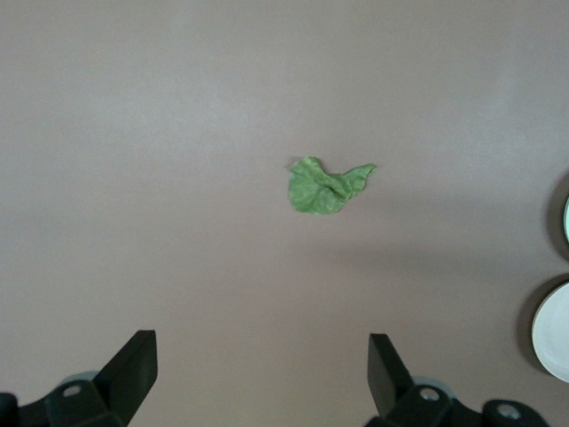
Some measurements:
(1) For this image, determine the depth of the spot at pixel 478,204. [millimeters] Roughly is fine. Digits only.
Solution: 592
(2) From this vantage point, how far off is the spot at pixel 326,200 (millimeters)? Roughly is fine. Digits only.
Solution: 599
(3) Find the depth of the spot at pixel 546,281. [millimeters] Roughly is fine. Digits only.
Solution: 607
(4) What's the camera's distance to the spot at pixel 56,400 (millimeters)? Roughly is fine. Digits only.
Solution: 101
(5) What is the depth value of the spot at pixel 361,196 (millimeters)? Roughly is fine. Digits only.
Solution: 600
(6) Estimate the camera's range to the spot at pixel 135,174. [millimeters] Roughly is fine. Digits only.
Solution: 613
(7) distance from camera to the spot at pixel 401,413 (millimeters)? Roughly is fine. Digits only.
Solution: 96
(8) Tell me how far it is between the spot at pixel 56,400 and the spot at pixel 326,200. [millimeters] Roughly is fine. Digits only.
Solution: 521
